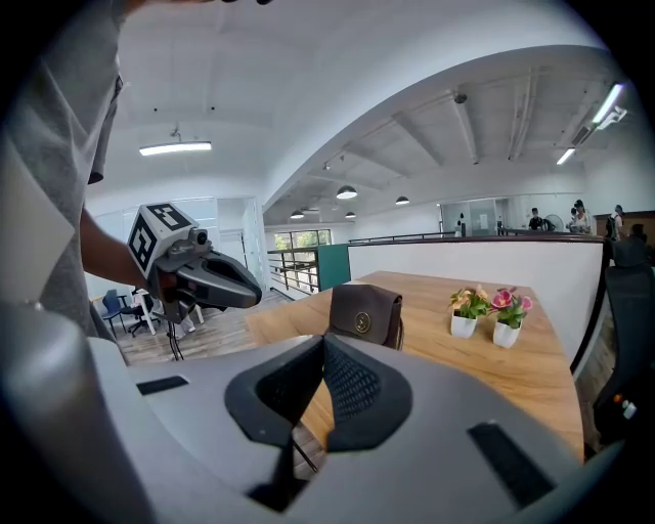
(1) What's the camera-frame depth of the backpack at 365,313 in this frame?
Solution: 29.5cm
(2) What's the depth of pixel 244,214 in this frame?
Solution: 374.4cm
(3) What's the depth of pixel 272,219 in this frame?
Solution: 507.7cm
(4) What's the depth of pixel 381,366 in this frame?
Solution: 6.4cm
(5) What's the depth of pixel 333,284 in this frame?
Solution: 200.6cm
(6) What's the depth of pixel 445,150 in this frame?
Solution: 339.0cm
